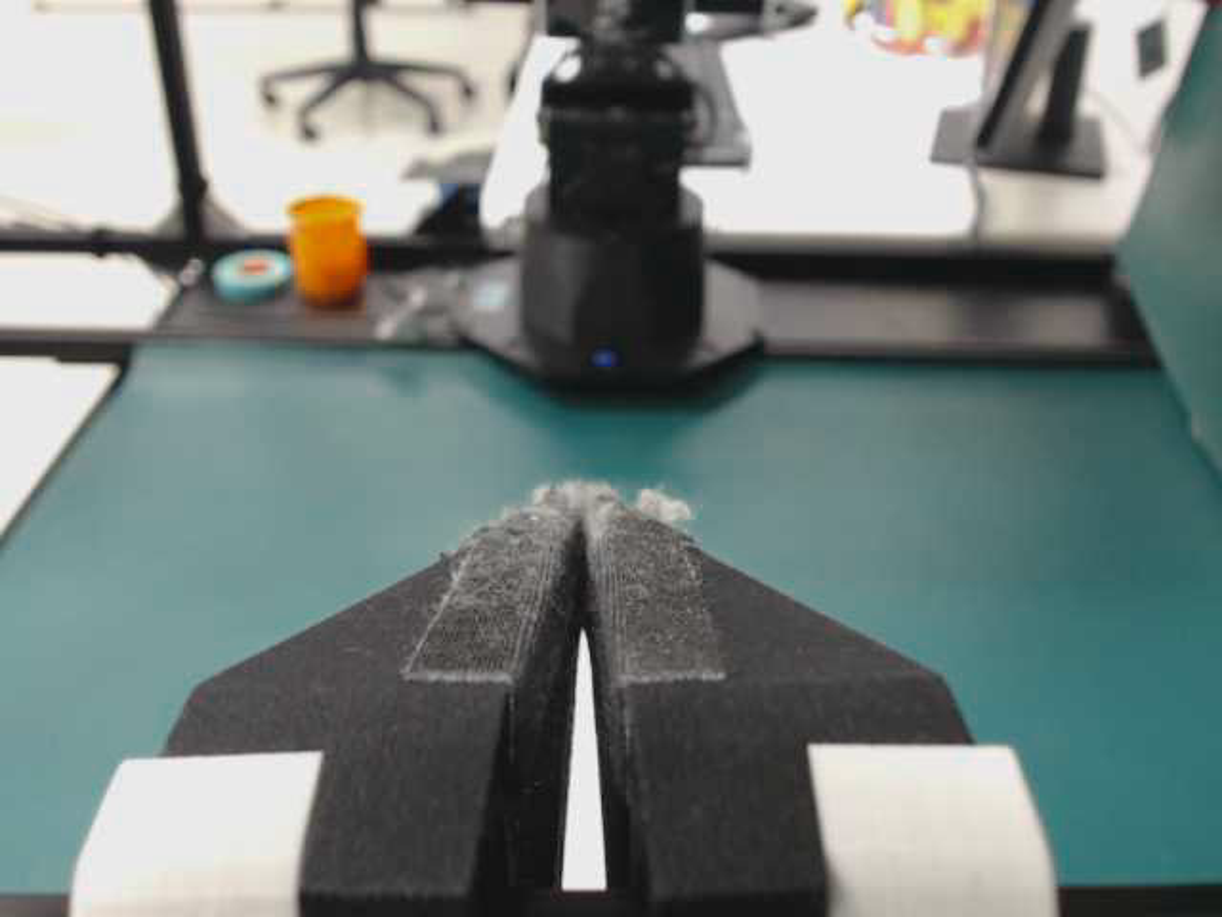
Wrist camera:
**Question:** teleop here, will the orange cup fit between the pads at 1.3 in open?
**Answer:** No.

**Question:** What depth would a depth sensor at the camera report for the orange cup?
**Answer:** About 36.0 in.

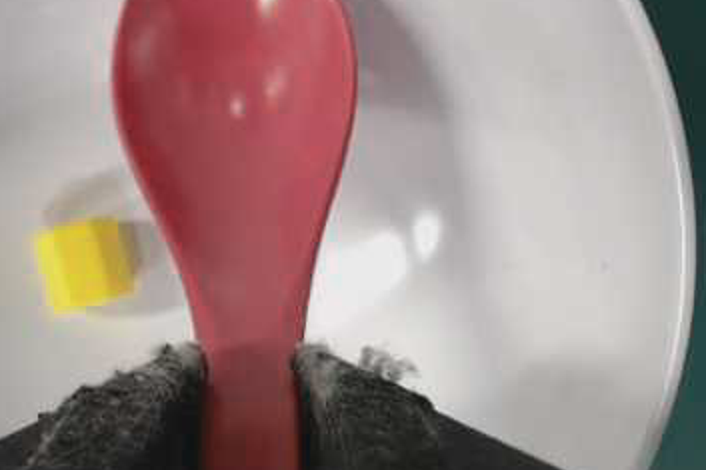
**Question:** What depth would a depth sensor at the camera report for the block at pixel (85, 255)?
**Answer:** About 9.3 in.

